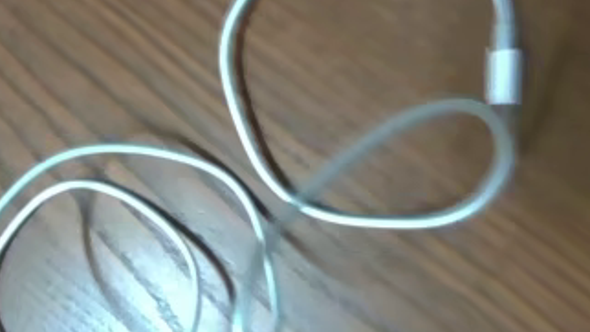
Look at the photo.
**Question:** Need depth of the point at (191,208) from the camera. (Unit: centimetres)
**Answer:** 22.2

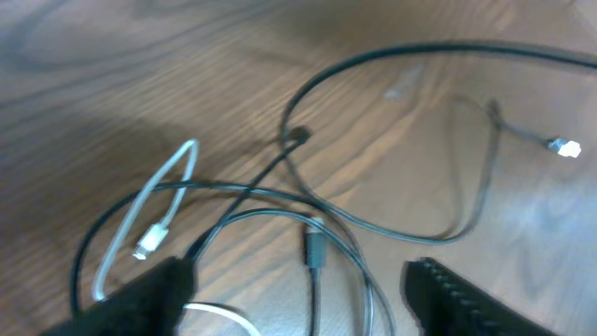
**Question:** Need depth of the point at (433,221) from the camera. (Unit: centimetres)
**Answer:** 30.4

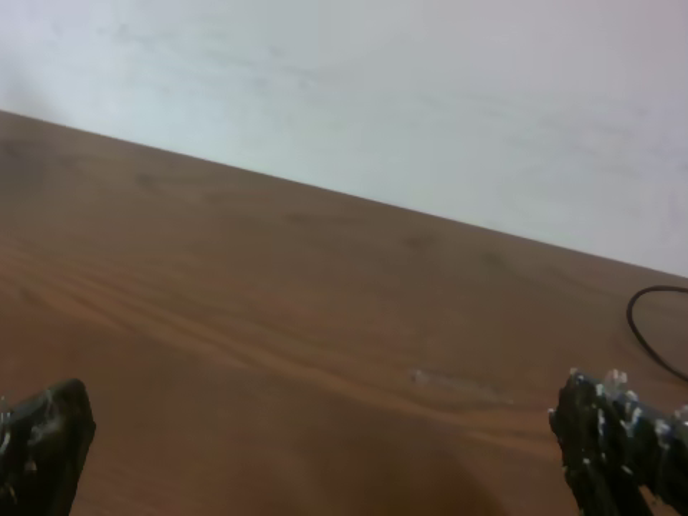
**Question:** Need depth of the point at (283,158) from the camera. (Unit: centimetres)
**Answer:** 62.6

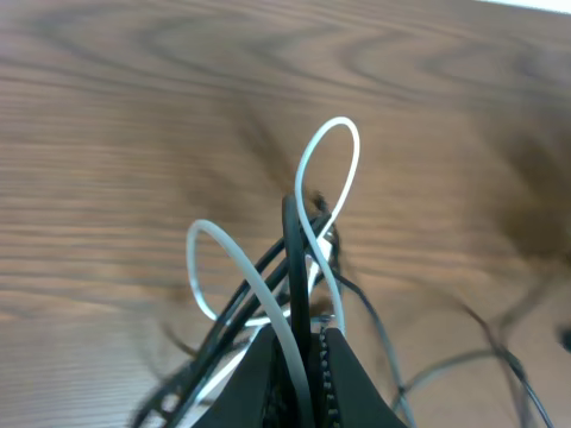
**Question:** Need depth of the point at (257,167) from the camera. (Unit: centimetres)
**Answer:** 36.8

